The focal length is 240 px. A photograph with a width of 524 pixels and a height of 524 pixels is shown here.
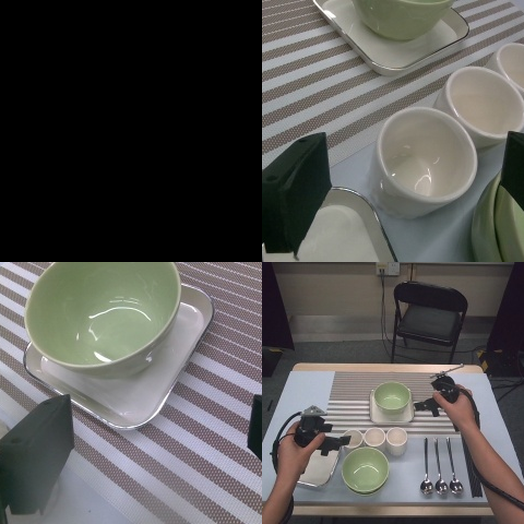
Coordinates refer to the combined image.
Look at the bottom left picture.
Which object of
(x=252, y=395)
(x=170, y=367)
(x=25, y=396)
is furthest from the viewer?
(x=25, y=396)

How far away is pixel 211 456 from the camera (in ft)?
0.60

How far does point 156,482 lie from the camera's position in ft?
0.61

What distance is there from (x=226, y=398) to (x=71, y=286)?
0.17 meters

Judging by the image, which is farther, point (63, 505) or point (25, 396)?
point (25, 396)

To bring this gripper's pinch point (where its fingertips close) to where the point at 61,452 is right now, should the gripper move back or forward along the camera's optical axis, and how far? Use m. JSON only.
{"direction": "back", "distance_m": 0.021}

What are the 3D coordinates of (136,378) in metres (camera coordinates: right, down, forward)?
(0.005, -0.014, 0.220)

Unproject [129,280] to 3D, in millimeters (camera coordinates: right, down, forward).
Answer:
(-1, -103, 218)

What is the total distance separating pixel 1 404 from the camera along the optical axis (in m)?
0.25

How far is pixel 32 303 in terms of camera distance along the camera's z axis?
0.19 meters

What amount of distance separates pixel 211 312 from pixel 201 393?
7.6 cm

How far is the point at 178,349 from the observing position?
0.725 ft

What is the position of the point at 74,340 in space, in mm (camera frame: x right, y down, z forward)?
(-54, -51, 230)

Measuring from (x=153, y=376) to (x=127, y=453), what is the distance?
0.07 meters

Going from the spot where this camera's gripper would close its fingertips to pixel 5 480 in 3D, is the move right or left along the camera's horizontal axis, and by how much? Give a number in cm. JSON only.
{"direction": "left", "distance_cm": 4.8}

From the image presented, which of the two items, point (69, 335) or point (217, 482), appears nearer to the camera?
point (217, 482)

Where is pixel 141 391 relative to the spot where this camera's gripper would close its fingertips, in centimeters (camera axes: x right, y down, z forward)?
(-0.3, -0.8, 10.3)

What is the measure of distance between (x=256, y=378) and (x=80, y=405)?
0.15 m

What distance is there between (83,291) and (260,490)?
8.80 inches

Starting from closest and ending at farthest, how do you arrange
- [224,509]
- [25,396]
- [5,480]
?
[5,480] → [224,509] → [25,396]

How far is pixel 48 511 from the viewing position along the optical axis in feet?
0.64

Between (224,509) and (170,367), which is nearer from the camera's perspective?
(224,509)

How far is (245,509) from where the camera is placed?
16.7cm

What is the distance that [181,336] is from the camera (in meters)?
0.23

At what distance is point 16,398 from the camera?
0.24 m

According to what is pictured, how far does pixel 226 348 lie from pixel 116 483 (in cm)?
15.3

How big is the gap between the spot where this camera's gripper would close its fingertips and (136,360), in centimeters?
6.4
